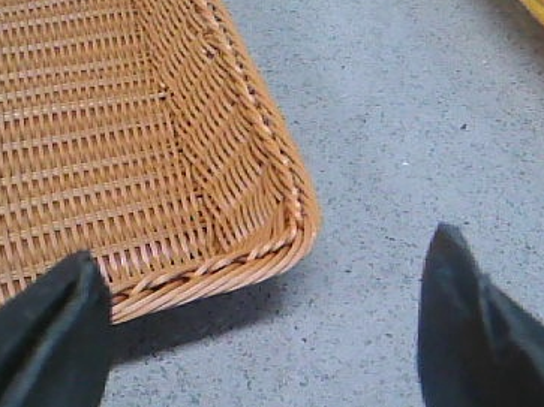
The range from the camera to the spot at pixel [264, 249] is 309 mm.
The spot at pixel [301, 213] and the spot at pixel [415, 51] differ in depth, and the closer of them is the spot at pixel [301, 213].
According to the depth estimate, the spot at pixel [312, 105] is 462 mm from the camera.
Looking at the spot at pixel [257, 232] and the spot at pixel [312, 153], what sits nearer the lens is the spot at pixel [257, 232].
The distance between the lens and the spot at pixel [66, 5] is 488 mm.
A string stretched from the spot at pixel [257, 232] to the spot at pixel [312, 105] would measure 138 mm.
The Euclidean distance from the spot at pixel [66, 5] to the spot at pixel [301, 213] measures 264 mm.
